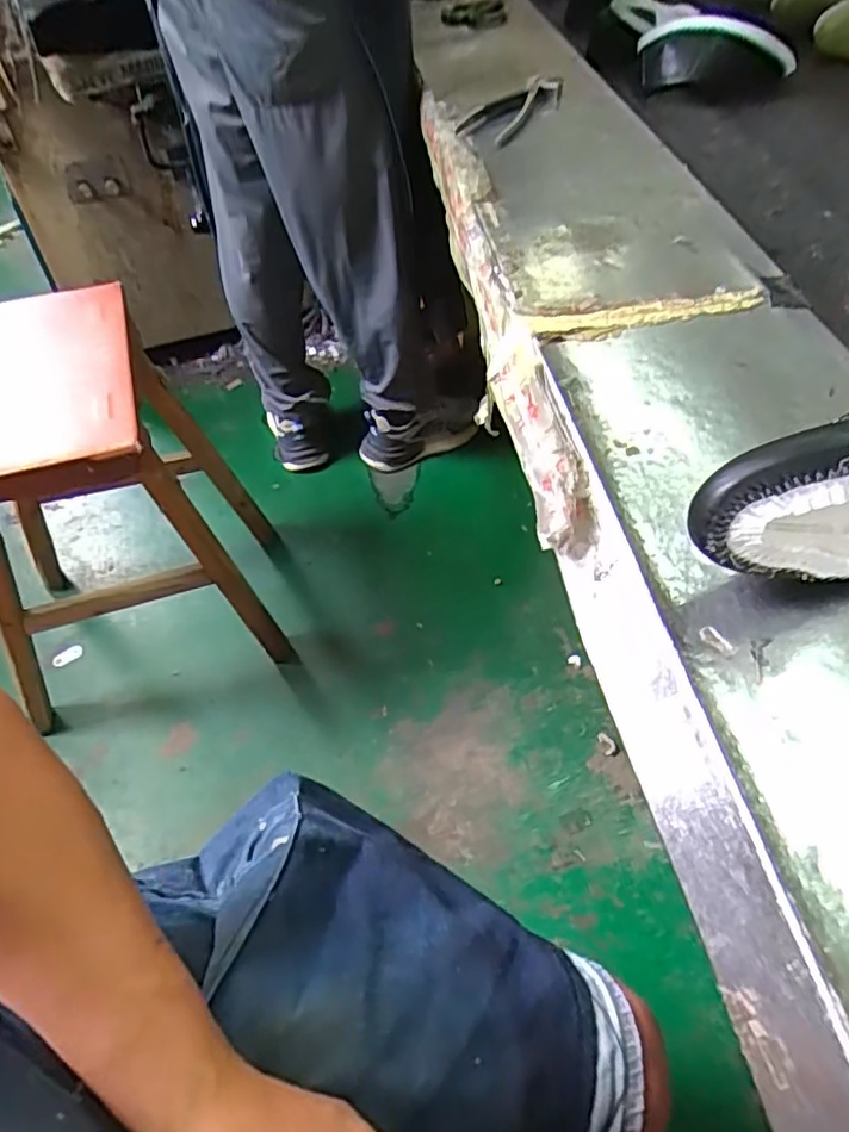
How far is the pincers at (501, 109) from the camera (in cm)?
86.9
